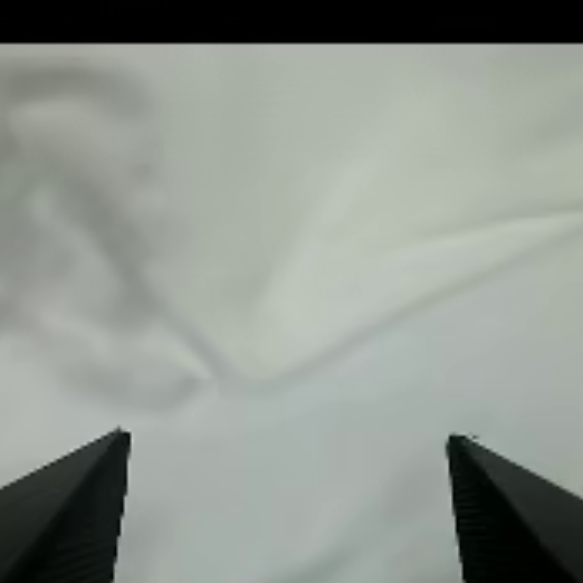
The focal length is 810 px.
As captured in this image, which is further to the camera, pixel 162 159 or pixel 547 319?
pixel 547 319

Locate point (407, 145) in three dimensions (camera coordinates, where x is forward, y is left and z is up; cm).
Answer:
(21.6, -3.1, 3.9)

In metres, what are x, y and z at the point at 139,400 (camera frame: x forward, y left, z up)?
(0.217, 0.041, -0.030)

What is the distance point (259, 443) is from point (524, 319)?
0.322 feet

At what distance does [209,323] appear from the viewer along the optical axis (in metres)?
0.22

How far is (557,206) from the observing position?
250mm

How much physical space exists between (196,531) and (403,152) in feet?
0.43

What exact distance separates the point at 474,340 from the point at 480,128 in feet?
0.24

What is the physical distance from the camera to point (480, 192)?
234 millimetres

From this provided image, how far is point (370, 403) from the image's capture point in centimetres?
25.5

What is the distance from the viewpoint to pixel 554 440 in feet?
1.01

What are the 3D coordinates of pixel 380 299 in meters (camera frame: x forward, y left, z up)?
(0.237, -0.026, -0.002)

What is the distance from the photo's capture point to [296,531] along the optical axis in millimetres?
268

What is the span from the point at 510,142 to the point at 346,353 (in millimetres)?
77

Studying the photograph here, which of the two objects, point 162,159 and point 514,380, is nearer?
point 162,159

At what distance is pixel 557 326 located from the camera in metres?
0.28

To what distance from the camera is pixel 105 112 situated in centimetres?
18.1

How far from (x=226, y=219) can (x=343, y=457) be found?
0.321 ft

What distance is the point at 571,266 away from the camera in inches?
10.44

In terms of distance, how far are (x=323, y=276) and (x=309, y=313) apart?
1.2cm
